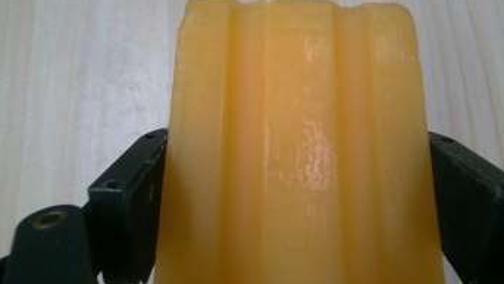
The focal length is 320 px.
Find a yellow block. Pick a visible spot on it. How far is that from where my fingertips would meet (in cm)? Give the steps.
Where the fingertips would meet: pixel (286, 146), depth ≈ 11.2 cm
Yellow block: pixel (299, 218), depth ≈ 7.5 cm
Ahead = object depth − fingertip depth = 7.5 − 11.2 = -3.7 cm
Right of the fingertips ≈ 0.0 cm
Down from the fingertips ≈ 1.4 cm
Straight-line distance = √(ahead² + right² + down²) = √((-3.7)² + 0.0² + 1.4²) = 4.0 cm
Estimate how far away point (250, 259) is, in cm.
7.4
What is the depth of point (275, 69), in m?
0.083
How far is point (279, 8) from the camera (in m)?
0.087
